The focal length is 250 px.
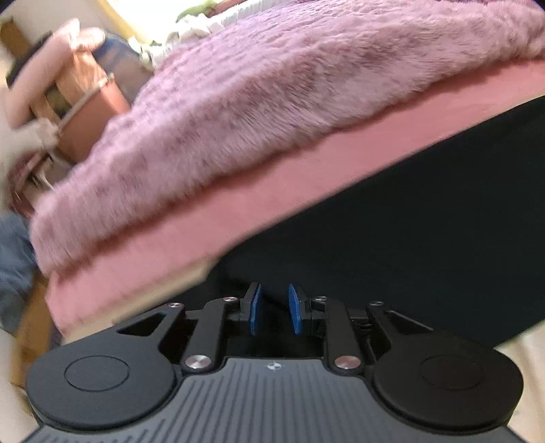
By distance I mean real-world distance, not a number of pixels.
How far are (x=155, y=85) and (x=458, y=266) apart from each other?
1.407m

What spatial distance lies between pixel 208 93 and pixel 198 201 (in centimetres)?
13.9

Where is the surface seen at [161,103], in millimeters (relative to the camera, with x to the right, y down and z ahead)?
(-295, -327, 569)

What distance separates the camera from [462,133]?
0.212m

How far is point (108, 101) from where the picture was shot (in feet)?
4.068

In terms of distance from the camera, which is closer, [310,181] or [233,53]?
[310,181]

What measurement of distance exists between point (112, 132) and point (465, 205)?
81.6 centimetres

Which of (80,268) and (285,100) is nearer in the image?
(285,100)

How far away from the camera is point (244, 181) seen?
306 mm

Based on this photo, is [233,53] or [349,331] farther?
[233,53]

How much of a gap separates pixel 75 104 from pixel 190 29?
3.273ft

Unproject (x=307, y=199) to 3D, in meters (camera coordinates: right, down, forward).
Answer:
(0.038, -0.030, 0.276)

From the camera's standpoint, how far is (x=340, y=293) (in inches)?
7.28

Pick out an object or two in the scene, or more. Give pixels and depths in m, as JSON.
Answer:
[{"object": "pants", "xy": [392, 218], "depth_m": 0.201}, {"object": "fluffy pink blanket", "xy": [273, 102], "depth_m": 0.274}, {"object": "pink sheet", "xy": [238, 211], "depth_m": 0.300}]

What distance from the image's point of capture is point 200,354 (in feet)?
0.206

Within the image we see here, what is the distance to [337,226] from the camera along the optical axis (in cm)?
22.0

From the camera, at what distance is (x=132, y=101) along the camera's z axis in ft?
5.242

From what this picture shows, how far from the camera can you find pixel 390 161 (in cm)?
25.5
